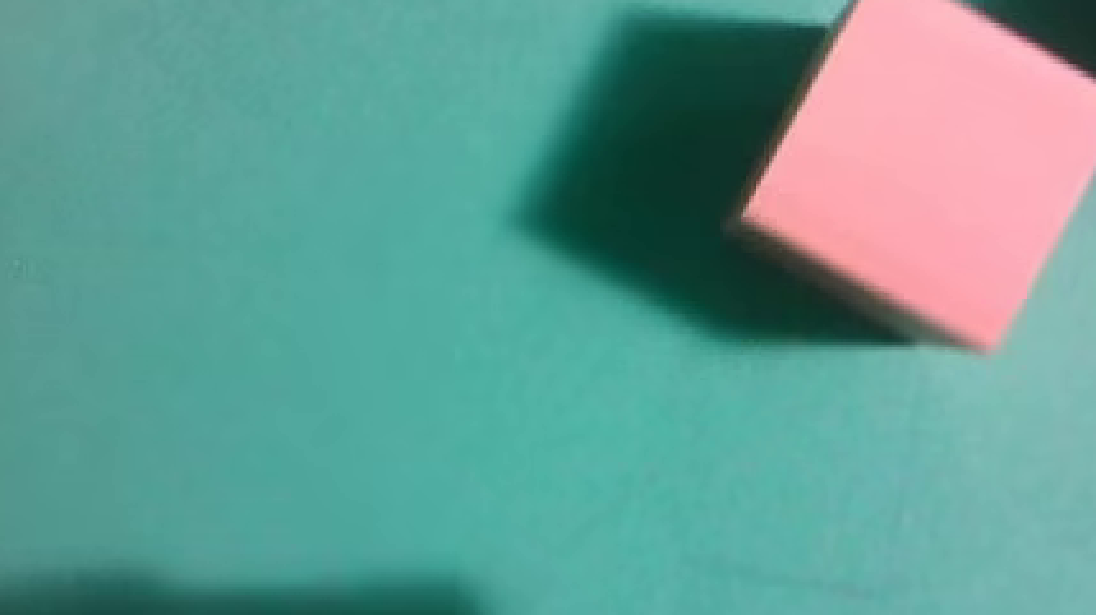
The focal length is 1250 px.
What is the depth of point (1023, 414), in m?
0.161
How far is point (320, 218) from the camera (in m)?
0.156
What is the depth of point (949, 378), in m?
0.160
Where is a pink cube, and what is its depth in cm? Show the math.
Location: (933, 164)
Edge pixels: (803, 97), (1059, 236)
Apparent size = √((1059 − 803)² + (236 − 97)²) = 291 px
True size ≈ 3.0 cm
Depth = focal length × true size / apparent size = 1250 × 3.0 / 291 = 12.9 cm
